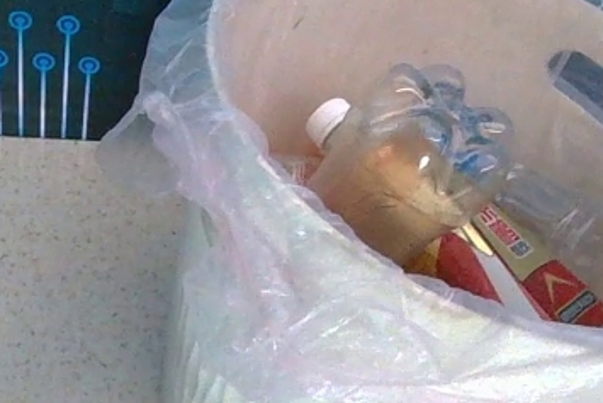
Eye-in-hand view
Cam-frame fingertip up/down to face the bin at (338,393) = down
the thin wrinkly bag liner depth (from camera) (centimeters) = 19.3
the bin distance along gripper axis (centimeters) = 6.8
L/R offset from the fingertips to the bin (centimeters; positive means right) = 1.6
